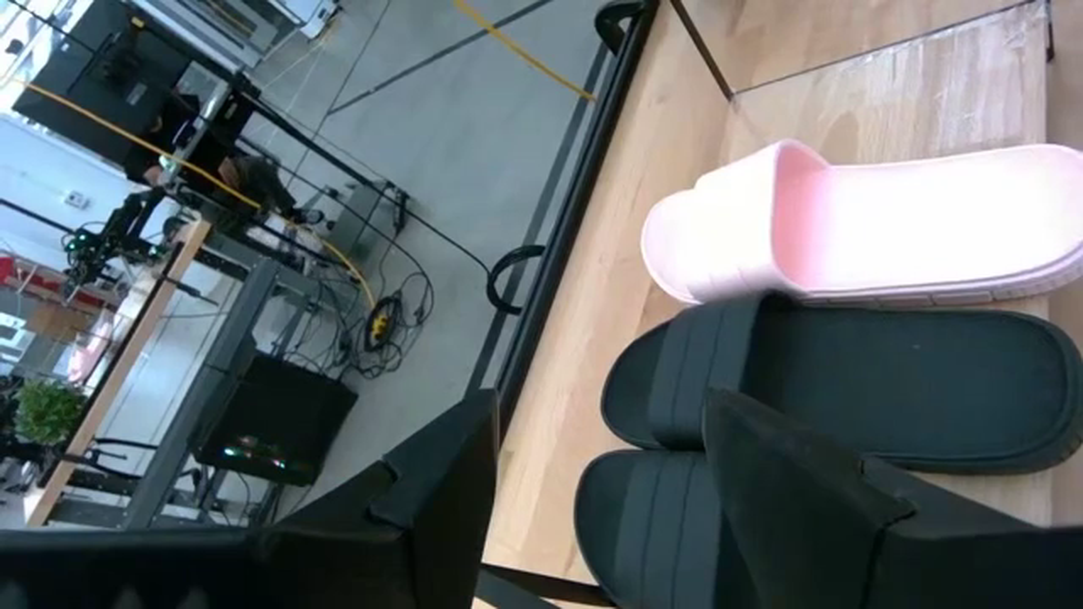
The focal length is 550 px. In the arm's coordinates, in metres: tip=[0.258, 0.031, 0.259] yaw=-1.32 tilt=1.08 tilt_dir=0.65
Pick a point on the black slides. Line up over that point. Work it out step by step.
Black slides: at (813, 381)
Going straight down, the gripper lands at: (838, 558)
Error right in the picture ≈ 0.012 m, after correcting for the viewing angle (in raw pixels, the point is left of the landing spot)
Error up in the picture ≈ 0.086 m
Picture right, in the arm's axes = (cos(yaw), sin(yaw)) = (cos(-1.32), sin(-1.32)) = (0.248, -0.969)
Picture up, in the arm's axes = (-sin(yaw), cos(yaw)) = (0.969, 0.248)
Move = error right * picture right + error up * picture up = 0.012 * (0.248, -0.969) + 0.086 * (0.969, 0.248) = (0.086, 0.010) m
New position = tip + move = (0.258, 0.031) + (0.086, 0.010) = (0.344, 0.041) m
Length of the move = sqrt(0.086^2 + 0.010^2) = 0.087 m
Already lined up (within 0.02 m)? 0.087 >= 0.02, so no
